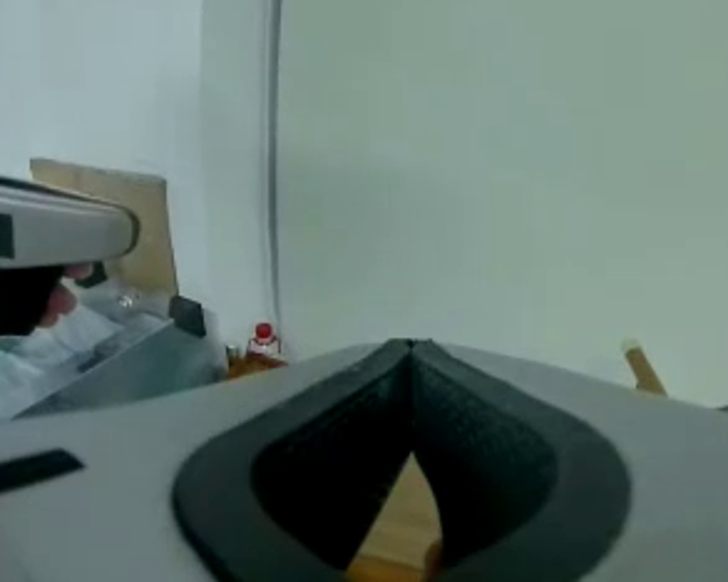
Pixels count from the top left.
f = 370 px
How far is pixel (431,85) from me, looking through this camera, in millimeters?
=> Depth: 561 millimeters.
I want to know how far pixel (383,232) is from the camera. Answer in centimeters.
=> Depth: 70.5 centimeters.
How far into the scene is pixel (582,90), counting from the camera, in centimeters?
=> It's 48.7 centimeters away.
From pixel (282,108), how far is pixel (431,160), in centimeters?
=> About 31.1 centimeters.
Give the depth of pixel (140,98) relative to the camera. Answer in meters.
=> 0.578 meters.
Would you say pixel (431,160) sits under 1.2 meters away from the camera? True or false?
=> True
